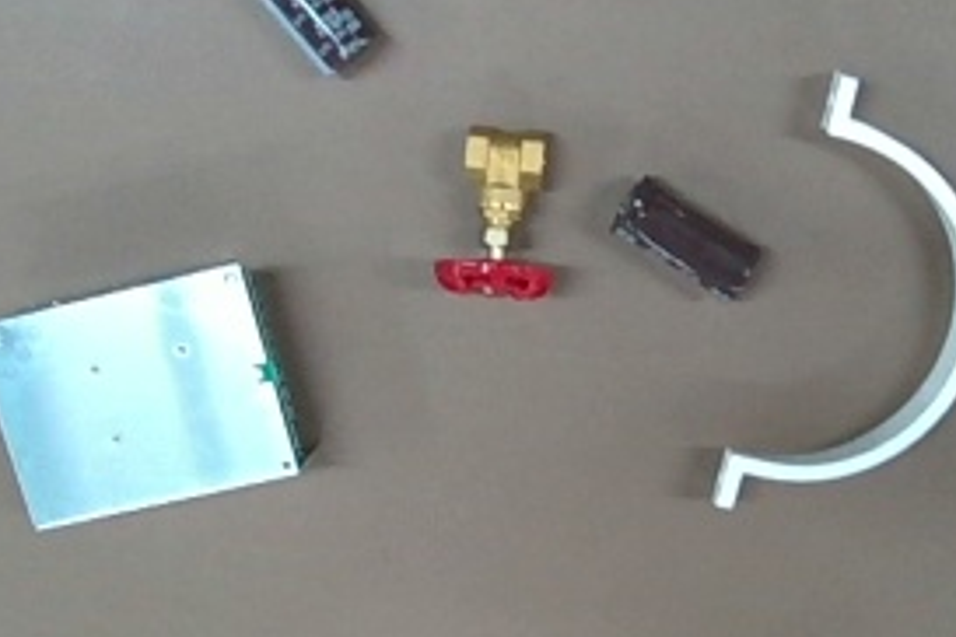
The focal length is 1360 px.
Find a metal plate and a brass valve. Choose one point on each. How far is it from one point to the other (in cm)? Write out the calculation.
Metal plate: pixel (141, 397), depth ≈ 60.5 cm
Brass valve: pixel (499, 159), depth ≈ 58.7 cm
Difference across the image ≈ 19.0 cm
Depth difference = 60.5 - 58.7 = 1.8 cm
Total distance = sqrt(difference across the image^2 + depth difference^2) = sqrt(19.0^2 + 1.8^2) = 19.1 cm
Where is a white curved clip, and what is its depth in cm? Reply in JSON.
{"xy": [919, 414], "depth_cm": 59.7}
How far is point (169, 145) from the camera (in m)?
0.619
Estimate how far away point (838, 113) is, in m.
0.571
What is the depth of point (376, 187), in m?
0.617
